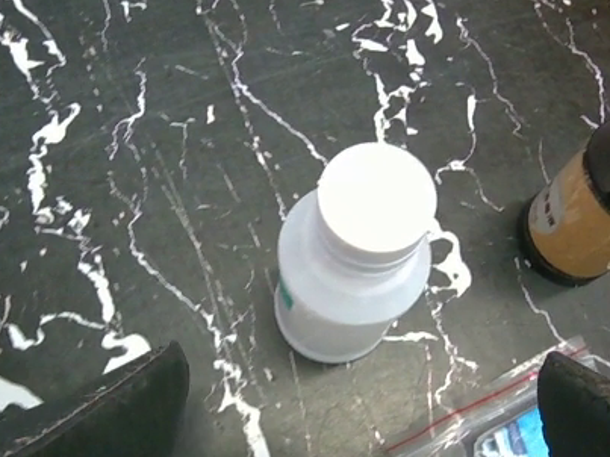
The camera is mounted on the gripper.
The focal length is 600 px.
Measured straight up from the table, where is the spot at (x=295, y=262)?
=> 6.9 cm
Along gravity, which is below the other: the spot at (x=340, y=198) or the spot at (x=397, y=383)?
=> The spot at (x=397, y=383)
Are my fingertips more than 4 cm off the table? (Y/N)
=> Y
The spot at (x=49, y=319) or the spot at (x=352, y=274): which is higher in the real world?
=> The spot at (x=352, y=274)
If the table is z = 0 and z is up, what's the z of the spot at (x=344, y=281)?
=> 7.7 cm
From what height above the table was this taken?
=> 22.5 cm
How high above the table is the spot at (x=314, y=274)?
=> 7.3 cm
